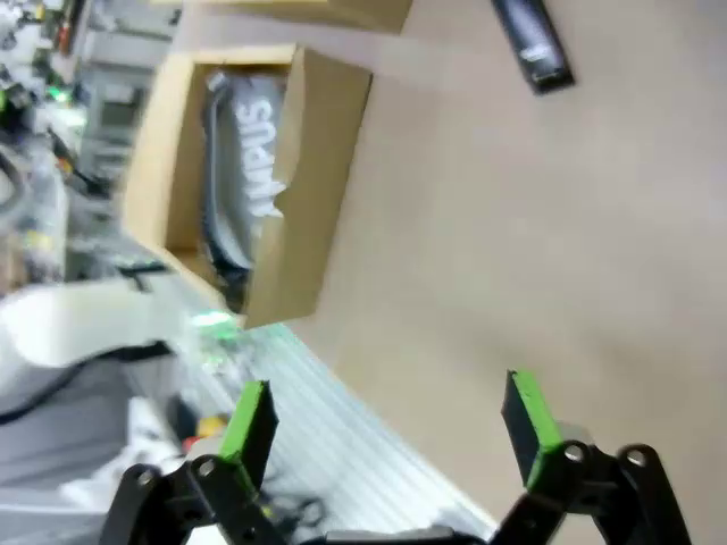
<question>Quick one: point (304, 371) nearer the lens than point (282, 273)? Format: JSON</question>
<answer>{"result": false}</answer>
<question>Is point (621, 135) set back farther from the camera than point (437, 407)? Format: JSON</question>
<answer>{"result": false}</answer>
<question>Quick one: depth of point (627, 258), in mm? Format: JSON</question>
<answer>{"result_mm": 226}</answer>
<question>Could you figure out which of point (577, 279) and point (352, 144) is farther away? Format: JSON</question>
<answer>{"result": "point (352, 144)"}</answer>
